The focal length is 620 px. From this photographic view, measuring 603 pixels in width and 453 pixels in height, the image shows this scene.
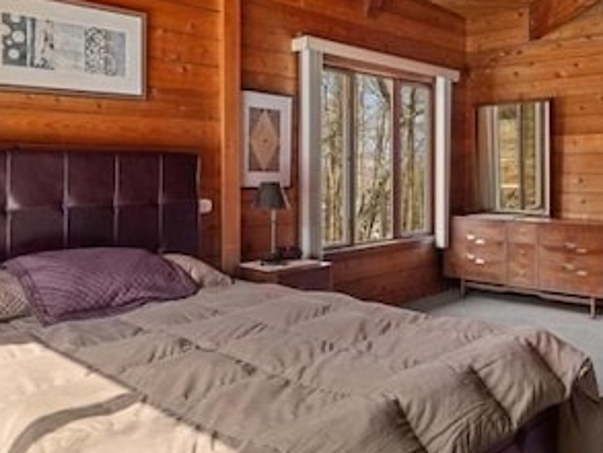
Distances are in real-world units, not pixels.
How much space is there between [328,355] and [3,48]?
2.20m

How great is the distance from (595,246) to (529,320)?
0.78 meters

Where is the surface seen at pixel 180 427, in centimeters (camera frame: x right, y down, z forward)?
(-27, 44, 143)

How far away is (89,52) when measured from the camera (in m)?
3.24

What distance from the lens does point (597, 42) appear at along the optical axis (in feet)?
17.1

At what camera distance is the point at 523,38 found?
5.60 meters

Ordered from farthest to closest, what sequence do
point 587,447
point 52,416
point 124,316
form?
point 124,316, point 587,447, point 52,416

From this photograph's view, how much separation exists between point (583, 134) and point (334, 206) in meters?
2.37

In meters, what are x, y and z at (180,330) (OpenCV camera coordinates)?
(-0.43, 0.36, 2.27)

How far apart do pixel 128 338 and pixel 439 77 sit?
4.22 meters

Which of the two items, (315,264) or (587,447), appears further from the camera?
(315,264)

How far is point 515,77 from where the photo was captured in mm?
5724

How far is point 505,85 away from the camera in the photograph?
580 cm

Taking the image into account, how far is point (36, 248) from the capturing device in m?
2.97

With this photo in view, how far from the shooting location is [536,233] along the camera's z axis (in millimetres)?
5200

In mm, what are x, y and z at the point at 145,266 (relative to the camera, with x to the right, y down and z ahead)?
(-703, 173, 2856)

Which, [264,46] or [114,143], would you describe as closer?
[114,143]

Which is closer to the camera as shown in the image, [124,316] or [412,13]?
[124,316]

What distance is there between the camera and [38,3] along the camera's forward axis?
3020 millimetres

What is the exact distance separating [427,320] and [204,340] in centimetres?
81

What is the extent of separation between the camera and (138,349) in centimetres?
202

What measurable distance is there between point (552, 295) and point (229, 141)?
3.14m

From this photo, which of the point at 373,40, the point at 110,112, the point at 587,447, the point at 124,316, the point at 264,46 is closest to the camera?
the point at 587,447
